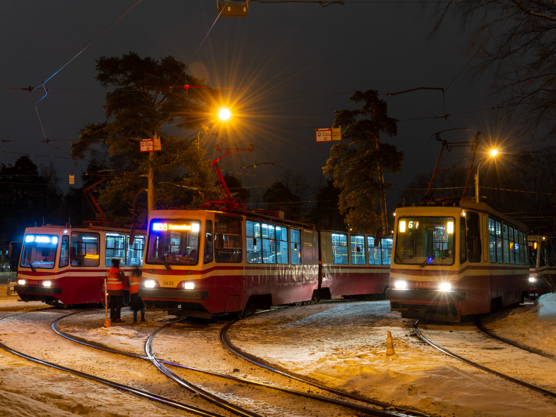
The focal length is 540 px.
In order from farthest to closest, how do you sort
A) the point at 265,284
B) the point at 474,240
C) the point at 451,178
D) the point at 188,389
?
the point at 451,178 → the point at 265,284 → the point at 474,240 → the point at 188,389

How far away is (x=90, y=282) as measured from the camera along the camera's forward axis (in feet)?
62.9

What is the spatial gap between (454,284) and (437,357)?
4.04 m

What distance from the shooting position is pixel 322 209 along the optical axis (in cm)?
7230

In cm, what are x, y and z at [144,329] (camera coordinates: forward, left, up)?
(1329, 324, -295)

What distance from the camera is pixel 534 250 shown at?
81.2 feet

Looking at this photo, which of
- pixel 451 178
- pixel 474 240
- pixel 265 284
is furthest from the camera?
pixel 451 178

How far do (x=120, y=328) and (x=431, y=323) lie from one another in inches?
314

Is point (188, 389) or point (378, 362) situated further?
point (378, 362)

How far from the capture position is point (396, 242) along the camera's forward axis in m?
14.0

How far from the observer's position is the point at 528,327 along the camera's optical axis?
42.4 ft

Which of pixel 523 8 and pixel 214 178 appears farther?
pixel 214 178

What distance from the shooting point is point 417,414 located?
235 inches

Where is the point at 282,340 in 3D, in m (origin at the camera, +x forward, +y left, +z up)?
(11.46, -0.10, -2.78)

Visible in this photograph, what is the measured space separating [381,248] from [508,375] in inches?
691

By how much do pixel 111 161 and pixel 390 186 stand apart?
1111 inches

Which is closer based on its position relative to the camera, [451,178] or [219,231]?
[219,231]

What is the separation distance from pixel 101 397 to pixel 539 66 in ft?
34.7

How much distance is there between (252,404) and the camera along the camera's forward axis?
21.3 feet

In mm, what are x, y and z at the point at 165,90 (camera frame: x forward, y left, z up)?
(26425, 5419, 5723)

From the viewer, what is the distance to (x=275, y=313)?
57.7 ft

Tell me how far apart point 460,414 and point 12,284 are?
75.6 ft

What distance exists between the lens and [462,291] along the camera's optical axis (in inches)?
512
